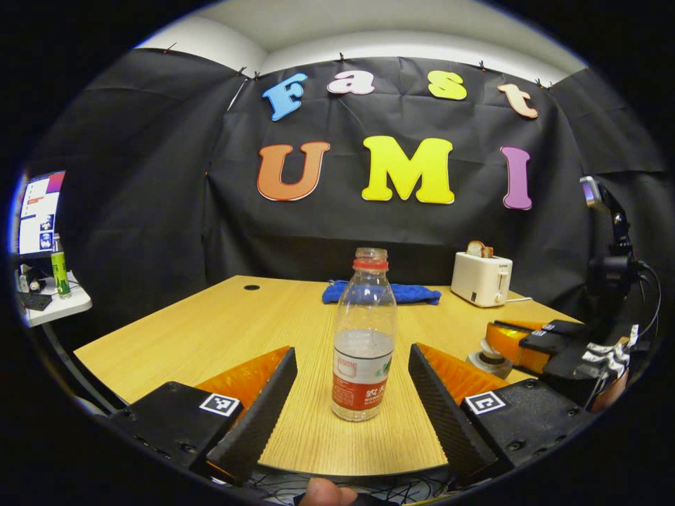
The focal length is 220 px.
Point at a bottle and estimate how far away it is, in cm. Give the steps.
Position in the image: (363, 330)
Edges: (333, 333), (395, 335)
Span in the image = √((395 − 333)² + (335 − 333)²) = 62 px
True span ≈ 4.8 cm
Depth = focal length × true span ÷ span in the image = 220 × 4.8 ÷ 62 = 17.0 cm
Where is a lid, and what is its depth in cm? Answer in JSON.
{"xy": [490, 357], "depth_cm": 19.8}
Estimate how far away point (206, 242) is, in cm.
72.5
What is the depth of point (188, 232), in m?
0.661
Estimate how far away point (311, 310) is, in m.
0.490
